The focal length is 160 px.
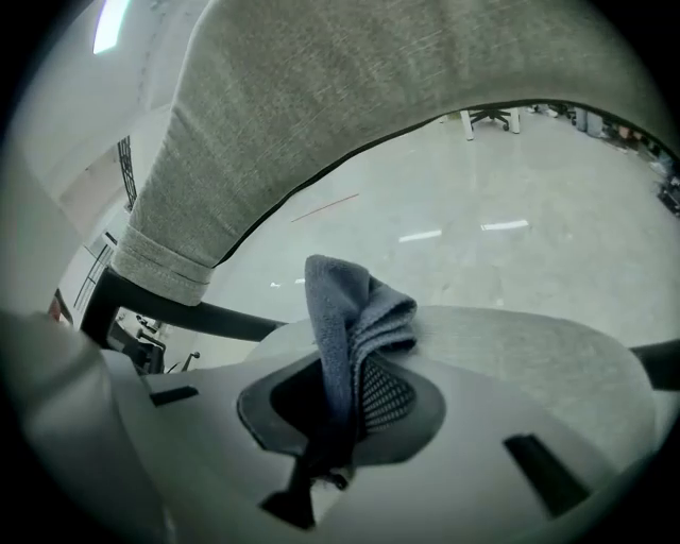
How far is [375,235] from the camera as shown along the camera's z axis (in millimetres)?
946

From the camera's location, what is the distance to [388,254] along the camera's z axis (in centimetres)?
80.6

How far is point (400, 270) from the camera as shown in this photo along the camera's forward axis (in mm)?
714

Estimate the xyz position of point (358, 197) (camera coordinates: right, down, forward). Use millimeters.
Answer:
(119, -625, 1358)

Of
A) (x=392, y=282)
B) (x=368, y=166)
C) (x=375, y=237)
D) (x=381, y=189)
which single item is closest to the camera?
(x=392, y=282)

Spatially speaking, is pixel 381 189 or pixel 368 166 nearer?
pixel 381 189

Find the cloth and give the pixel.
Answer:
(351, 303)

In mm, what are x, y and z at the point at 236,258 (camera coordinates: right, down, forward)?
(-1715, -132, 2238)

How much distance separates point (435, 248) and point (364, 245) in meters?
0.40

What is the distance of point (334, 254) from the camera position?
1038 mm

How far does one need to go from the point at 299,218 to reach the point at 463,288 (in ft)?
5.60

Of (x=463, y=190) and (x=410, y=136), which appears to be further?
(x=410, y=136)

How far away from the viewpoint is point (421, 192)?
96.2 centimetres

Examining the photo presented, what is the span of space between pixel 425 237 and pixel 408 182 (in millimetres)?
635

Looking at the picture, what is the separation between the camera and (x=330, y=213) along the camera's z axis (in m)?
1.44

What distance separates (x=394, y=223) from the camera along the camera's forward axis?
0.92m

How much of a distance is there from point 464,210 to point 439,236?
0.23m

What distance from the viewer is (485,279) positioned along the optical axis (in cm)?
48.5
